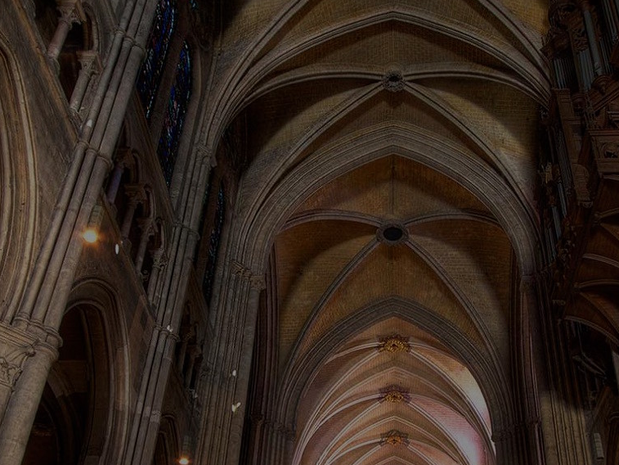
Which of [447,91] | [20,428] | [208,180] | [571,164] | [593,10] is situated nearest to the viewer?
[20,428]

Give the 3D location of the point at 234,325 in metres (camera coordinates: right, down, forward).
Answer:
(-1.56, 2.00, 17.43)

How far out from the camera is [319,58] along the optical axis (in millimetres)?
19670

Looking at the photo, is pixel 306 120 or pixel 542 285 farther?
pixel 306 120

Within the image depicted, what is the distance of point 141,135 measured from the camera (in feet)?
42.1

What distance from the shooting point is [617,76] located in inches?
410

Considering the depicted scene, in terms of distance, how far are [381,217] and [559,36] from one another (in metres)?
8.63

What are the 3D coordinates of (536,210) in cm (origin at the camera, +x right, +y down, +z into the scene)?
(521, -49, 1839)

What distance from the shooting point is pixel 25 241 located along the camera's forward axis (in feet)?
29.3

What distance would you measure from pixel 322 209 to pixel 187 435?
28.7 ft

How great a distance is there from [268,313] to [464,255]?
5743 millimetres

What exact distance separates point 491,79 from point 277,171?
5433 millimetres

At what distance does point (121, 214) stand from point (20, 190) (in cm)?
300

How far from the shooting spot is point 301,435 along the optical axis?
26394mm

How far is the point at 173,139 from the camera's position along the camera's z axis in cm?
1546

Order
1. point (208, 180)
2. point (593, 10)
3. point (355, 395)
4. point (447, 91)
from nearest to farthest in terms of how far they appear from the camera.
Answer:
point (593, 10), point (208, 180), point (447, 91), point (355, 395)

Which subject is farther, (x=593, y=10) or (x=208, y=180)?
(x=208, y=180)

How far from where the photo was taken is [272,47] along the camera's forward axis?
18.0 metres

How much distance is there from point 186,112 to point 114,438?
283 inches

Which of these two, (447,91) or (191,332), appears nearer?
(191,332)

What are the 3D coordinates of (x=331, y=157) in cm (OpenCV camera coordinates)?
(61, -182, 2086)

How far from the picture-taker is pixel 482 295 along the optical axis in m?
22.9

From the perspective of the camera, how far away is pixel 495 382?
860 inches
